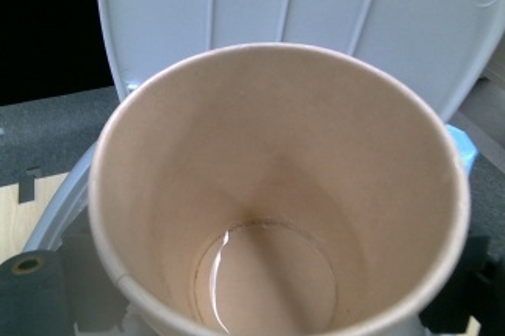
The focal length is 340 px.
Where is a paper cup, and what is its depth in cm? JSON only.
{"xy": [279, 196], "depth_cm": 15.1}
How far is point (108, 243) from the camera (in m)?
0.06
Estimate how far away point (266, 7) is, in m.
0.15
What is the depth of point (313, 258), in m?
0.15
